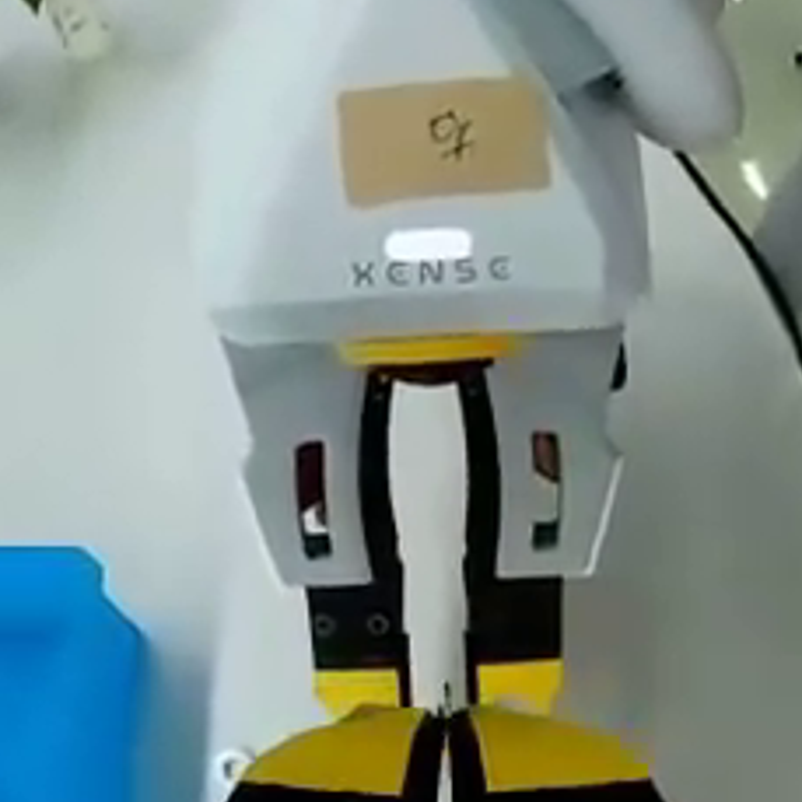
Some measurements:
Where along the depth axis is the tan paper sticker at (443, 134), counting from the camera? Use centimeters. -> 8.6 centimeters.
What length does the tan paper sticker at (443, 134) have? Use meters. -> 0.025 meters.
